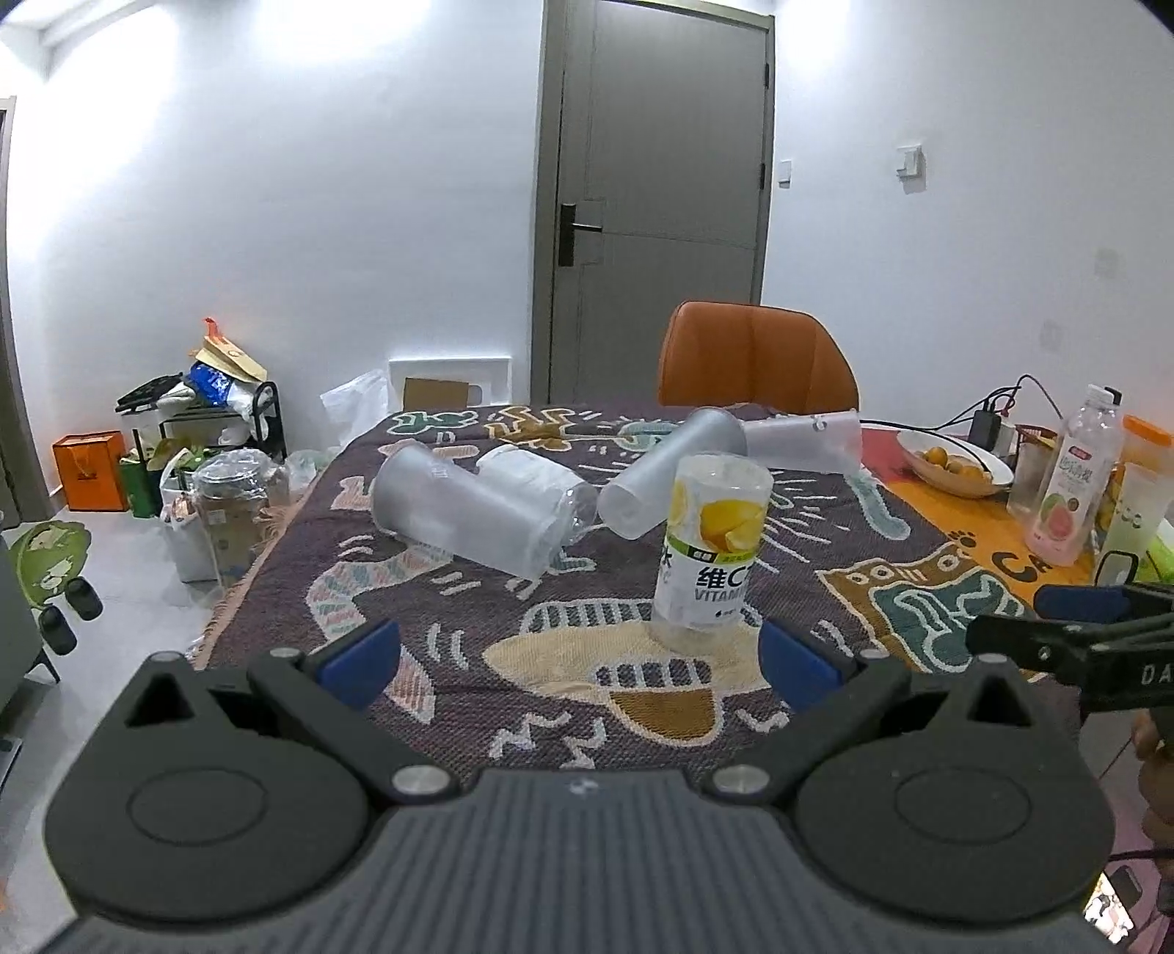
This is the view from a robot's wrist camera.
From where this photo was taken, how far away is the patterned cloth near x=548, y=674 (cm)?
33.4
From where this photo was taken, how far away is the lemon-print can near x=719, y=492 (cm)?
30.5
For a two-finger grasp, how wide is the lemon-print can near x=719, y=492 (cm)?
5.7
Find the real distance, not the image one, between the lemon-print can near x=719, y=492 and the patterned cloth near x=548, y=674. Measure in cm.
15.5
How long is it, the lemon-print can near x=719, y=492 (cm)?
11.4
